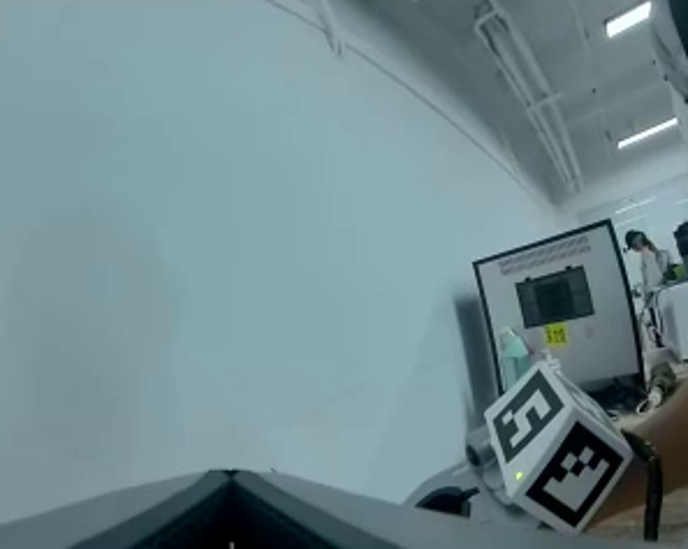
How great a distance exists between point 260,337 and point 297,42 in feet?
3.153

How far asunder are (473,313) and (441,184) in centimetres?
53.9

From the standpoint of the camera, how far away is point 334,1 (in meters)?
1.567

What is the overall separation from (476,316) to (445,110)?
4.450 ft

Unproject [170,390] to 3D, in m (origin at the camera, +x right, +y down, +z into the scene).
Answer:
(-0.231, 0.161, 0.421)

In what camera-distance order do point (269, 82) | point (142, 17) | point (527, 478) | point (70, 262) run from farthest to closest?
point (269, 82) > point (142, 17) > point (70, 262) > point (527, 478)

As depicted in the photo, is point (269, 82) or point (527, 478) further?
point (269, 82)

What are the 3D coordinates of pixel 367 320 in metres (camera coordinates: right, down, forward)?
(0.054, 0.104, 0.808)

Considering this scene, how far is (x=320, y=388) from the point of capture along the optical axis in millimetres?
639

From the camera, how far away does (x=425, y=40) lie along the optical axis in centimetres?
266.8

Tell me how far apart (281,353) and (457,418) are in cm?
69.7

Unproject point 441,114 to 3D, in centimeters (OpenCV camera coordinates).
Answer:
(57.2, -88.1, 195.9)

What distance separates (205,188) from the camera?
573mm

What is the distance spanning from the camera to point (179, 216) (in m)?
0.515

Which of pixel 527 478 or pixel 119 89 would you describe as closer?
pixel 527 478

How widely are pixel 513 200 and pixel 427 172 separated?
1.644 meters

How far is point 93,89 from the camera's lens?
1.495 ft

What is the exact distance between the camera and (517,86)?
2.961 meters

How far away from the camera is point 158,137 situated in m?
0.529

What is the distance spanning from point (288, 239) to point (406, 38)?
2268mm

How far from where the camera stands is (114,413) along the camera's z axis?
13.89 inches

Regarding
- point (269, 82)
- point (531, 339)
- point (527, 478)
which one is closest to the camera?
point (527, 478)

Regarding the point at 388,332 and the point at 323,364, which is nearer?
the point at 323,364
